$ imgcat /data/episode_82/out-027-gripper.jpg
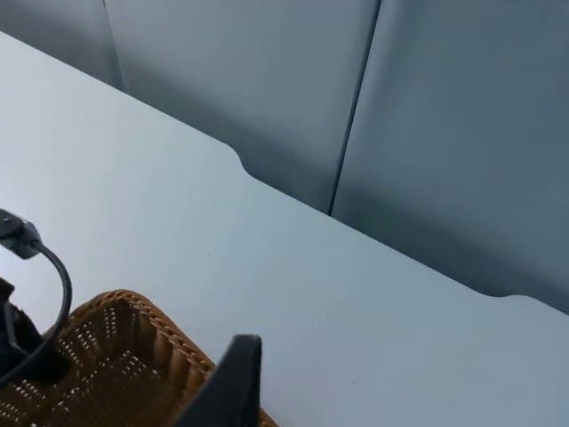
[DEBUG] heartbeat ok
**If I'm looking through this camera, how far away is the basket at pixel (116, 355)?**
560 mm.

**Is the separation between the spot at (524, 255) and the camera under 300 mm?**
Nope.

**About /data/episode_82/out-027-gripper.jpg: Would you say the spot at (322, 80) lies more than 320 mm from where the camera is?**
Yep.

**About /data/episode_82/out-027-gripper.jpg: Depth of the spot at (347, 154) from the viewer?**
693 mm.

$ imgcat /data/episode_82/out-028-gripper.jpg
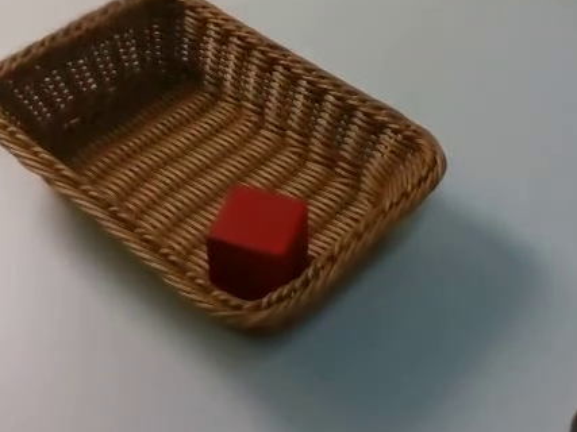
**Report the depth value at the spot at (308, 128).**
602 mm.

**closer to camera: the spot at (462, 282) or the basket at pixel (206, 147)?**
The spot at (462, 282).

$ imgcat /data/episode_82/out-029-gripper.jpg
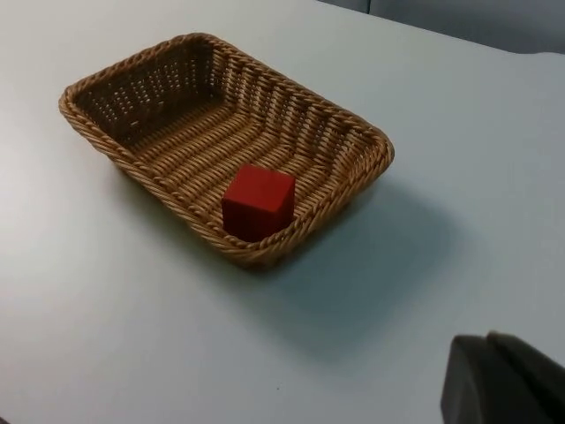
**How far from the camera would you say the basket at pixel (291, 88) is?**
547 mm.

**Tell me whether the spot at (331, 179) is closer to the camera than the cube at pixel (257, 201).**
Nope.

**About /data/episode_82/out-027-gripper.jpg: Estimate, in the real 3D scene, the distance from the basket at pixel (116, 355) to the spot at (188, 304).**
93 mm.

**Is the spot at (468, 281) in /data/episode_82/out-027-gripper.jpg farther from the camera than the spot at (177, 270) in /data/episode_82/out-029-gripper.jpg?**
Yep.

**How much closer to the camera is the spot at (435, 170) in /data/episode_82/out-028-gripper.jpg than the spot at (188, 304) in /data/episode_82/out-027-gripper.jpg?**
106 mm.

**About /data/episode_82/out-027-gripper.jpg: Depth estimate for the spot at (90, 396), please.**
535 mm.

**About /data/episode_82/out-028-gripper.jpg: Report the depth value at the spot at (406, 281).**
534 mm.

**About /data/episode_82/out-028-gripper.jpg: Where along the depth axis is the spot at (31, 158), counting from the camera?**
528 mm.

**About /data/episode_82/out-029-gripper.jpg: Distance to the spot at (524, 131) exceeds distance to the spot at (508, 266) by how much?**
132 mm.

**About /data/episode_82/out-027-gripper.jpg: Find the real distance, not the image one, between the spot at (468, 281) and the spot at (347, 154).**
236 mm.

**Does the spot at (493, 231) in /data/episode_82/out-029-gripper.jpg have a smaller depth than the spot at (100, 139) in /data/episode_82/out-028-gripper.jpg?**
Yep.

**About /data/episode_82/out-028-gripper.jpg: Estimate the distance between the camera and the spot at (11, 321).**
518 mm.

